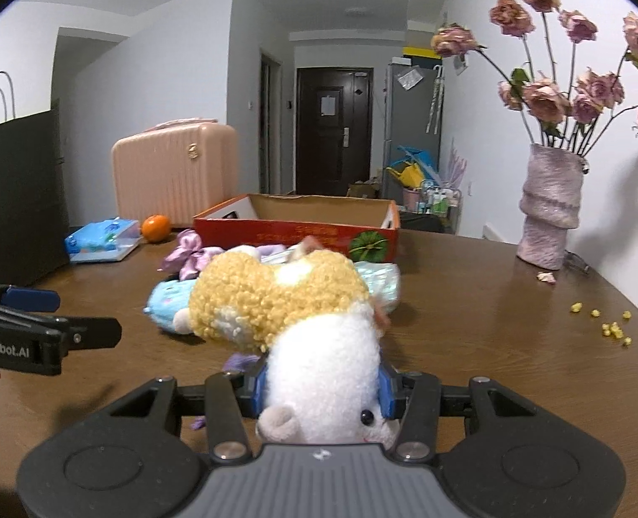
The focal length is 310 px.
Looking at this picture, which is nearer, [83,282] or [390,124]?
[83,282]

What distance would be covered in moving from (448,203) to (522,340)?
1.793 metres

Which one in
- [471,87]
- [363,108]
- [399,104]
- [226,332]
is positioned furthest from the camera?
[363,108]

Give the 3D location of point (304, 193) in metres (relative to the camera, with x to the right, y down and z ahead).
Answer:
(-0.244, -1.077, 5.050)

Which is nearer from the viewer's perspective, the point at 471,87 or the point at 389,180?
the point at 471,87

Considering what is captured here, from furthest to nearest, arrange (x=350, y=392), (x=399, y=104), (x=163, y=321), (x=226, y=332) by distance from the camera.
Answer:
(x=399, y=104)
(x=163, y=321)
(x=226, y=332)
(x=350, y=392)

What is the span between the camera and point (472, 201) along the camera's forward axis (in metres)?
1.701

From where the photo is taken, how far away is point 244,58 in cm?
270.7

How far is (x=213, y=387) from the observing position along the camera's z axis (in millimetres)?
84

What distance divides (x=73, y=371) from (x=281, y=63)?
4554 millimetres

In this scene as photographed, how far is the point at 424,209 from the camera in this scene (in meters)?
2.188

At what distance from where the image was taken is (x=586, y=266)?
0.485m

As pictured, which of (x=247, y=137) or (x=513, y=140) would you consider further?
(x=247, y=137)

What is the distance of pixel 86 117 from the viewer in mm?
2769

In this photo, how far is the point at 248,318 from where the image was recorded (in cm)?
13.7

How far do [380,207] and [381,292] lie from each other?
369mm

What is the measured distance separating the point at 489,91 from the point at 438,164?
1.536 m

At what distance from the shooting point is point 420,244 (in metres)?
0.592

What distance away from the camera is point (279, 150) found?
13.175ft

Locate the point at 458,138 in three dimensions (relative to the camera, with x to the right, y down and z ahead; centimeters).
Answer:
(104.6, -93.3, 207.3)

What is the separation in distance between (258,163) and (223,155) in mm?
3144

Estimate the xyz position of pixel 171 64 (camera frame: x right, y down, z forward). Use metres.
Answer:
(-1.492, -2.014, 2.455)

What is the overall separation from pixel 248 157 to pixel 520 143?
2.857 m
